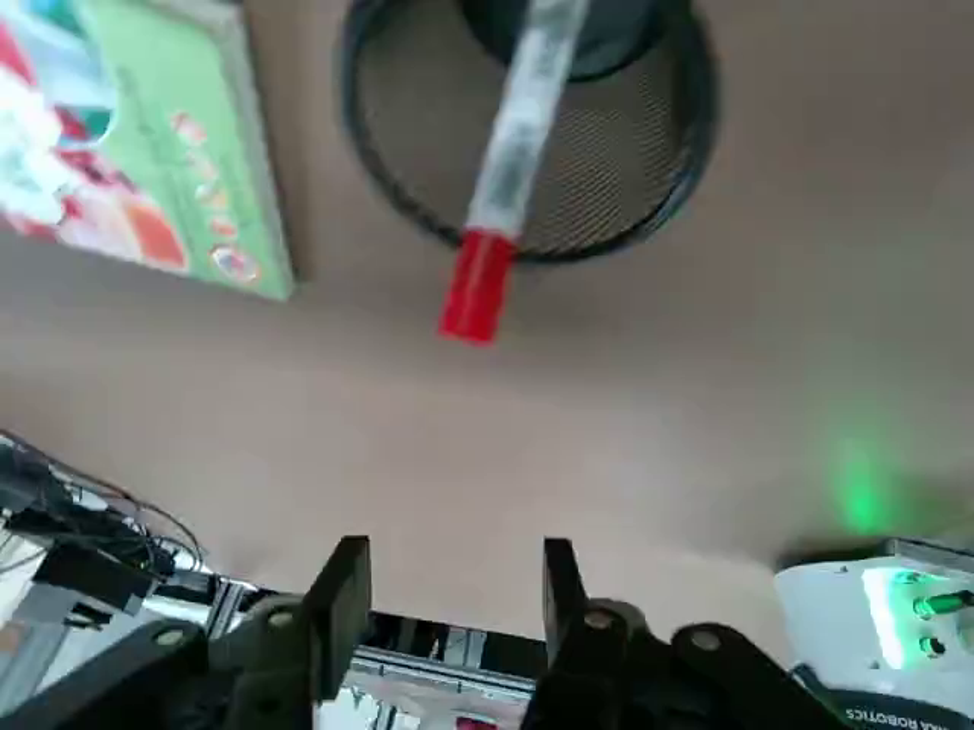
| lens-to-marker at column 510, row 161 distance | 0.197 m. |
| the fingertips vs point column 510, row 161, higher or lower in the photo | Lower. |
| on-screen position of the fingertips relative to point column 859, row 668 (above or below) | Above. |
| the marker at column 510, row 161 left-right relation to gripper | Right. |
